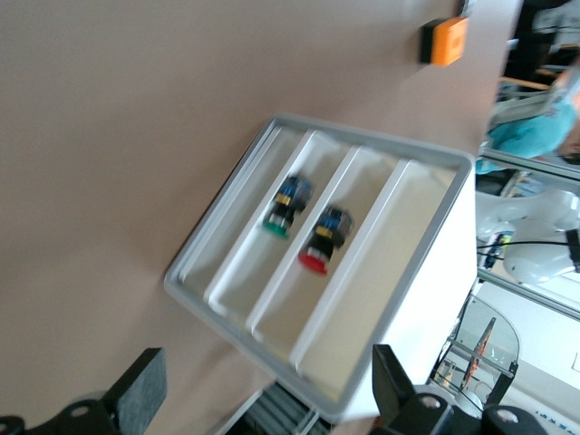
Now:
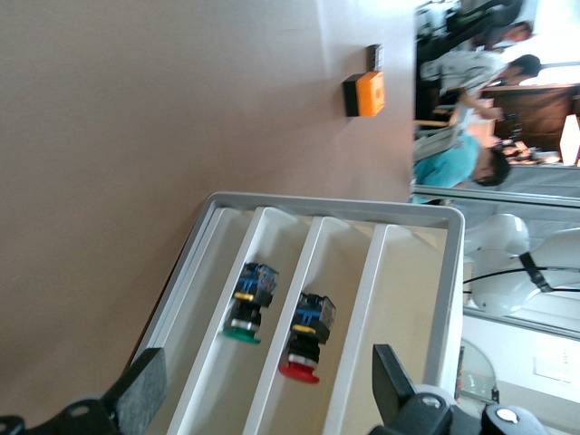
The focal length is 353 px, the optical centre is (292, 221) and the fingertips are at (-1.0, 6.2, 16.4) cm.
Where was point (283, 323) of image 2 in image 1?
[307, 225]
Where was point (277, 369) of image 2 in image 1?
[296, 258]
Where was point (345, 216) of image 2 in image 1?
[378, 147]
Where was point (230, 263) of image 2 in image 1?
[277, 173]
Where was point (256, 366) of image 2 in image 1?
[281, 254]
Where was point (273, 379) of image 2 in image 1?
[291, 263]
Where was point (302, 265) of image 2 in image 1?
[332, 184]
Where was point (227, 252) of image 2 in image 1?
[277, 165]
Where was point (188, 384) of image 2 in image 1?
[229, 256]
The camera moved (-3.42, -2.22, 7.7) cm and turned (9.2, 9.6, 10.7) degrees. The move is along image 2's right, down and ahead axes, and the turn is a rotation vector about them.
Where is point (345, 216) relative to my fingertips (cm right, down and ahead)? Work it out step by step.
In image 1: (378, 147)
Lens distortion: small
Corrected for the turn = (378, 147) rotated by (-9.2, -9.6, -10.7) degrees = (307, 197)
Parallax in x = 307 - 345 = -38 px
Pixels from centre = 307 - 292 = 15 px
Depth = (focal length * move right - pixels from centre * move ahead) / parallax = (353 * (-3.42) - 15 * 7.7) / (-38) = (-1207.26 - 115.5) / (-38) = -1322.76 / (-38) = 34.8 cm
Right of the camera = (x - centre x) * depth / focal length = (345 - 292) * 34.8 / 353 = 5.2 cm
Down from the camera = (y - centre y) * depth / focal length = (216 - 221) * 34.8 / 353 = -0.5 cm
From the fingertips = (right, down, depth) - fingertips = (5.2, -0.5, 34.8) - (-1.0, 6.2, 16.4) = (6.2, -6.7, 18.4) cm
Is that point where the fingertips would close? no
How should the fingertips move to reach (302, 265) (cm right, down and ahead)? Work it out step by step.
In image 1: (332, 184)
Lens distortion: small
Corrected for the turn = (332, 184) rotated by (-9.2, -9.6, -10.7) degrees = (271, 239)
Parallax in x = 271 - 302 = -31 px
Pixels from centre = 271 - 292 = -21 px
Depth = (focal length * move right - pixels from centre * move ahead) / parallax = (353 * (-3.42) - (-21) * 7.7) / (-31) = (-1207.26 - (-161.7)) / (-31) = -1045.56 / (-31) = 33.7 cm
Right of the camera = (x - centre x) * depth / focal length = (302 - 292) * 33.7 / 353 = 1.0 cm
Down from the camera = (y - centre y) * depth / focal length = (265 - 221) * 33.7 / 353 = 4.2 cm
From the fingertips = (right, down, depth) - fingertips = (1.0, 4.2, 33.7) - (-1.0, 6.2, 16.4) = (2.0, -2.0, 17.3) cm
Is that point where the fingertips would close? no
